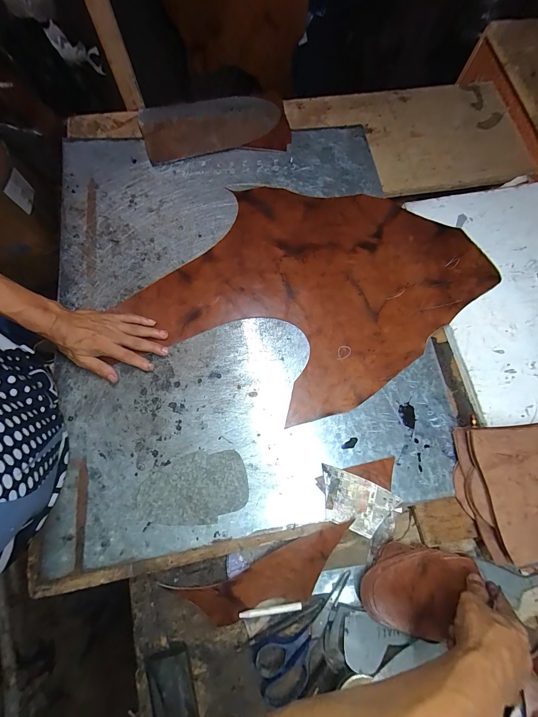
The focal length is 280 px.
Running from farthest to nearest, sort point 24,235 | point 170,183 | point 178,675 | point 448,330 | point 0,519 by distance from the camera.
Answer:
1. point 24,235
2. point 170,183
3. point 448,330
4. point 178,675
5. point 0,519

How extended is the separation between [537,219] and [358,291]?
387mm

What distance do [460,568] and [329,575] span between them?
0.184m

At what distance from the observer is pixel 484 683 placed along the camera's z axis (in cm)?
25.5

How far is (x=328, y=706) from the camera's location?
22.8 cm

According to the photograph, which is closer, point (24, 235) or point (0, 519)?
point (0, 519)

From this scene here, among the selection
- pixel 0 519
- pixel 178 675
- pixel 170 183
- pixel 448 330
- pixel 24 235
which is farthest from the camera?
pixel 24 235

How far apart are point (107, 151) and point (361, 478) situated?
768mm

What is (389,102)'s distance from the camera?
0.638 metres

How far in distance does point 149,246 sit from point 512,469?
0.682 m

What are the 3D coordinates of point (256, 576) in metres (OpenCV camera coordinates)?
(-0.018, 0.309, 0.396)

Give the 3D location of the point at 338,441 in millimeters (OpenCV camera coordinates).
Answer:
(110, 131, 443)

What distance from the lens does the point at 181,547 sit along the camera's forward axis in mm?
382

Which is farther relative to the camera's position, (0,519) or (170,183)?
(170,183)

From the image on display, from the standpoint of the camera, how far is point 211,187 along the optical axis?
22.09 inches

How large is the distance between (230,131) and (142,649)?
913mm

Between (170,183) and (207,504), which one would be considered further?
(170,183)

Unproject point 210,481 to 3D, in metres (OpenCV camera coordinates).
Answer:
(-0.087, 0.181, 0.411)

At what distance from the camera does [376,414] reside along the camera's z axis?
1.503 ft

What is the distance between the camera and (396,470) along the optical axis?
434 millimetres

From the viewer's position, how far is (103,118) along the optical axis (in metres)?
0.588

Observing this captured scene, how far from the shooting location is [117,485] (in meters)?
0.400

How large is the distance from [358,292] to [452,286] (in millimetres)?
168
